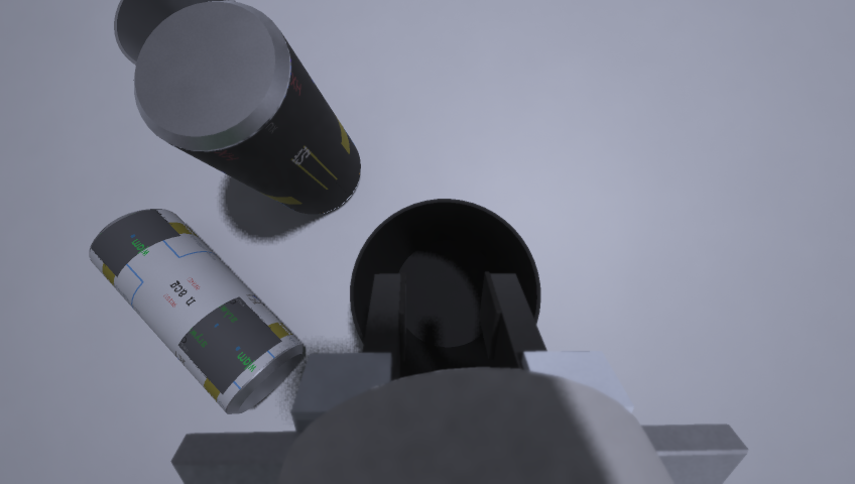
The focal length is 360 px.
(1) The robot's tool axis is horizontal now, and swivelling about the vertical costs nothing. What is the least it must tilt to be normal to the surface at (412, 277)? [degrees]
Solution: 90
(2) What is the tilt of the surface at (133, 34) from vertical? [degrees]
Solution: 0
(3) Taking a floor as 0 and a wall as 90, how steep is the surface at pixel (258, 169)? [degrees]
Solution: 90
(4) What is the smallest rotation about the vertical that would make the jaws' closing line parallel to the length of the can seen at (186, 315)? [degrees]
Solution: 43
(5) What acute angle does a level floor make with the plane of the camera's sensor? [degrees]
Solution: 9
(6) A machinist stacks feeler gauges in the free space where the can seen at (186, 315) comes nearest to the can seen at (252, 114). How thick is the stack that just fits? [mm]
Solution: 52
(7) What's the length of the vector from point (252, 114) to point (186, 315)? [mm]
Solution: 127
